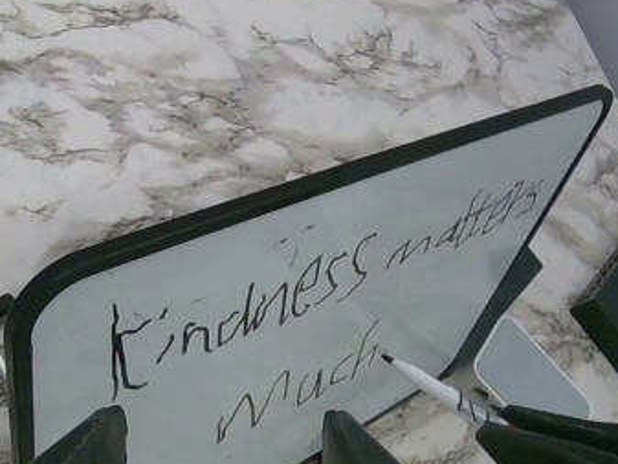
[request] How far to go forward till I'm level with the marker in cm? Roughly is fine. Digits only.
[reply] 12
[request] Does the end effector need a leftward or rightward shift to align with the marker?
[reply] right
